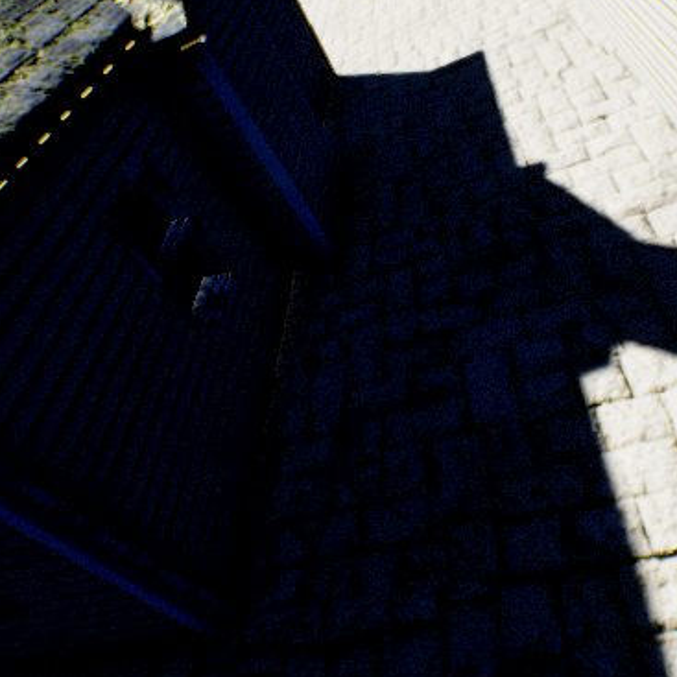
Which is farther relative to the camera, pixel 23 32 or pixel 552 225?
pixel 552 225

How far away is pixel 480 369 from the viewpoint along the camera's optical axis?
5279 mm

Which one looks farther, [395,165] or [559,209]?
[395,165]

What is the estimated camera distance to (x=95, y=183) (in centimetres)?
473

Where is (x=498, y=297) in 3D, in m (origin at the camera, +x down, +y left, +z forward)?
(-0.43, -1.59, 5.69)

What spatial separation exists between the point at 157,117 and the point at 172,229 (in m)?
1.15

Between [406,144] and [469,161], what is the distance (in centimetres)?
137

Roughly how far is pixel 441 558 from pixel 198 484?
78.5 inches

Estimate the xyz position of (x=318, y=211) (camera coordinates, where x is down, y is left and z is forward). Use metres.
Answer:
(-1.63, 0.23, 7.28)

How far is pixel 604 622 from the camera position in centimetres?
373

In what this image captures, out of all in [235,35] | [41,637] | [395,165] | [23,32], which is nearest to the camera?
[23,32]

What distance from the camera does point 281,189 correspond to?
6.68 meters

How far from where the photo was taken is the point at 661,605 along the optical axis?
3625 millimetres

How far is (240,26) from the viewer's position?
21.4 feet

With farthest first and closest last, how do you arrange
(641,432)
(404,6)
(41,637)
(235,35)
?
1. (404,6)
2. (235,35)
3. (41,637)
4. (641,432)

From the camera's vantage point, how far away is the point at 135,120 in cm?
537

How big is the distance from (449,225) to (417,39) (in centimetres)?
621

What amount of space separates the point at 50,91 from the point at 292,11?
7.66 m

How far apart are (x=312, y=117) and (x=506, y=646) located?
6574mm

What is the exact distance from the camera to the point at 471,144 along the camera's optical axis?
7.62 m

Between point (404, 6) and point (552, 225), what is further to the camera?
point (404, 6)

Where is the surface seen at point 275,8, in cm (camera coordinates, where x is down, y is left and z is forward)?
(-575, 108, 957)

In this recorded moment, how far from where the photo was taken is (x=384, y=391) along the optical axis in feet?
18.6
